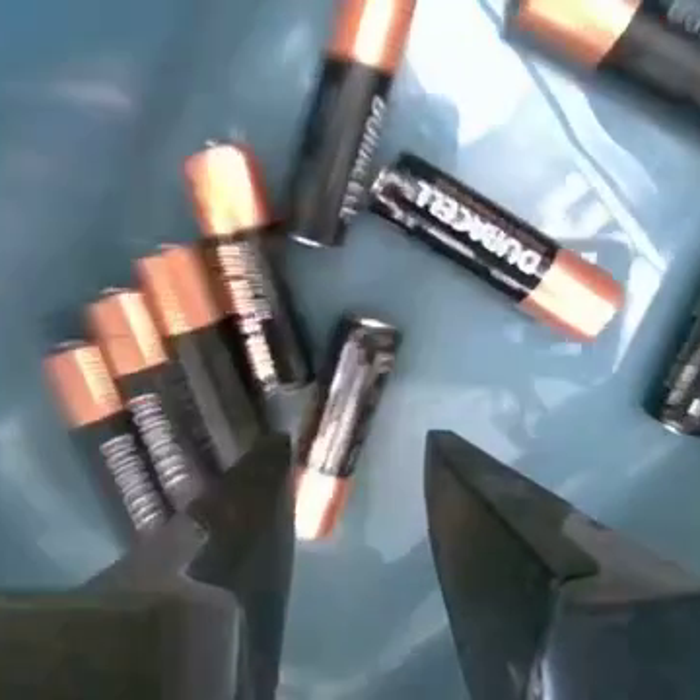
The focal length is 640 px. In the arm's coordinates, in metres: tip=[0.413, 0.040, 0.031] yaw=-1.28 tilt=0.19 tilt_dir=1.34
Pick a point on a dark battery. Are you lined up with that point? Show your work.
Dark battery: at (360, 350)
Where the gripper would land: (361, 422)
Error right in the image ≈ -0.001 m
Error up in the image ≈ 0.015 m
Image right, in the arm's axes = (cos(yaw), sin(yaw)) = (cos(-1.28), sin(-1.28)) = (0.287, -0.958)
Image up, in the arm's axes = (-sin(yaw), cos(yaw)) = (0.958, 0.287)
Move = error right * image right + error up * image up = -0.001 * (0.287, -0.958) + 0.015 * (0.958, 0.287) = (0.014, 0.005) m
New position = tip + move = (0.413, 0.040) + (0.014, 0.005) = (0.427, 0.045) m
Length of the move = sqrt(0.014^2 + 0.005^2) = 0.015 m
Lined up (within 0.02 m)? 0.015 < 0.02, so yes
